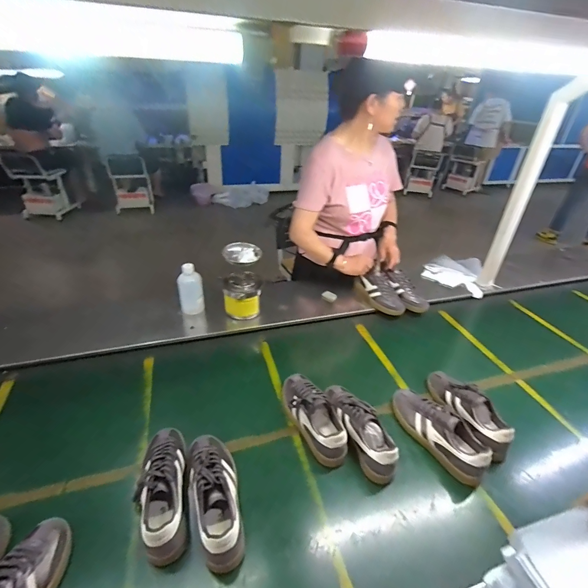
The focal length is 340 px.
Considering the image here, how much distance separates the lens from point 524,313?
1.306 metres

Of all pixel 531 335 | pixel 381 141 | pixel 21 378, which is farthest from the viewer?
pixel 531 335

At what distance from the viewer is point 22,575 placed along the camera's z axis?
52.9 cm

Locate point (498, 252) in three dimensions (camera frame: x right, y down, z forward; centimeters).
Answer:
(78.8, -16.0, 129.4)

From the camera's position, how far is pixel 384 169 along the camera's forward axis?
124.3cm

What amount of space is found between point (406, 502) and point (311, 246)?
79.6 centimetres

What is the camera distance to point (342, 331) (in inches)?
55.52

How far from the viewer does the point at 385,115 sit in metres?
1.063

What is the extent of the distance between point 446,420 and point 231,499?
489 millimetres

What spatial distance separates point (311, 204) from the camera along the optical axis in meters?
1.150

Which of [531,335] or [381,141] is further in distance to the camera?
[531,335]

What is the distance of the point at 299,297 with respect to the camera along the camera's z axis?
1.431m

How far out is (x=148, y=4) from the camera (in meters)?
0.680

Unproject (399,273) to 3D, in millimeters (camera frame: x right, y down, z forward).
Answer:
(404, -79, 1290)

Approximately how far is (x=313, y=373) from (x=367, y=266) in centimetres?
51.6

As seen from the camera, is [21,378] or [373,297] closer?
[21,378]

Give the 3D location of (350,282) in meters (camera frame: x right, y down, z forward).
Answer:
(0.233, -0.047, 1.386)

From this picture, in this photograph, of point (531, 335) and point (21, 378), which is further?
point (531, 335)

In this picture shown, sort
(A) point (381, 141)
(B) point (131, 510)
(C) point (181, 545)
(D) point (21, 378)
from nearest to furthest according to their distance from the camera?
(C) point (181, 545) < (B) point (131, 510) < (D) point (21, 378) < (A) point (381, 141)

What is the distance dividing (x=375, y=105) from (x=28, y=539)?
130.1 cm

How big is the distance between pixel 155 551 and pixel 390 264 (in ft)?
3.574

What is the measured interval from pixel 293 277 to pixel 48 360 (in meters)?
0.883

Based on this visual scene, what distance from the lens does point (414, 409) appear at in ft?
2.739
